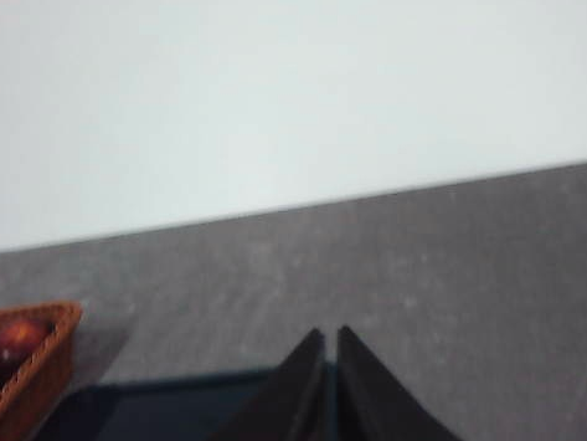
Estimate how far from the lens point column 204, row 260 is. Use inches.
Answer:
about 28.8 in
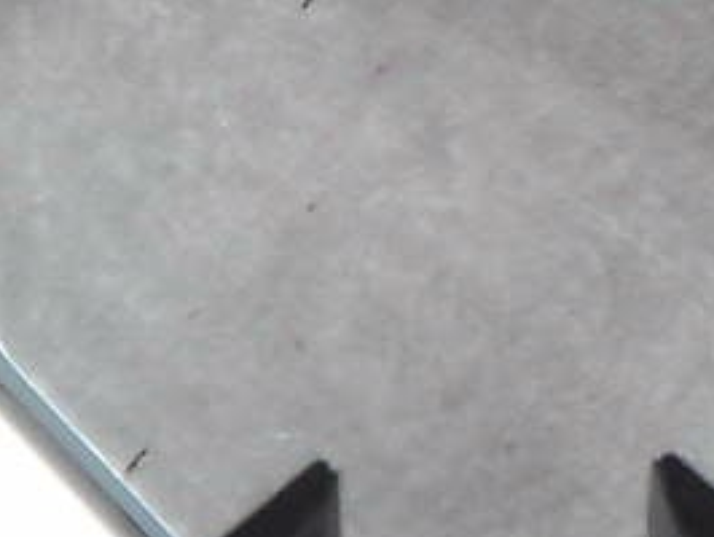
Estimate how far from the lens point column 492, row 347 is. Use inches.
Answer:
about 13.0 in
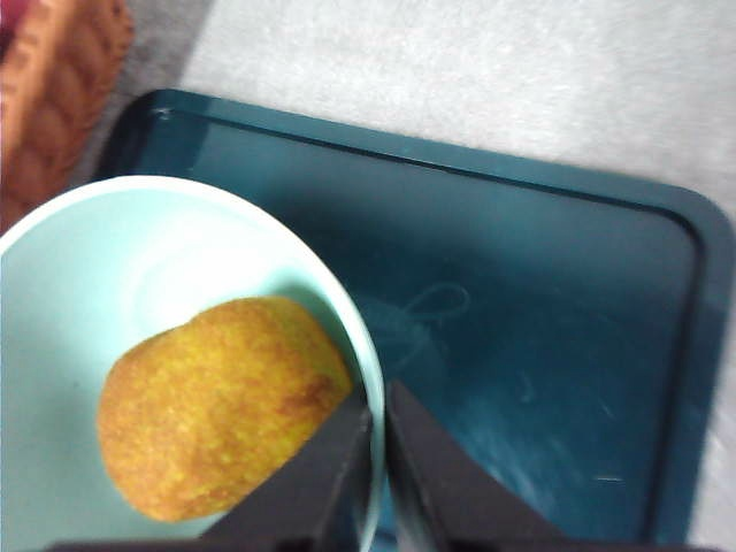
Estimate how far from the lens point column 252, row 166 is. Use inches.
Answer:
about 9.0 in
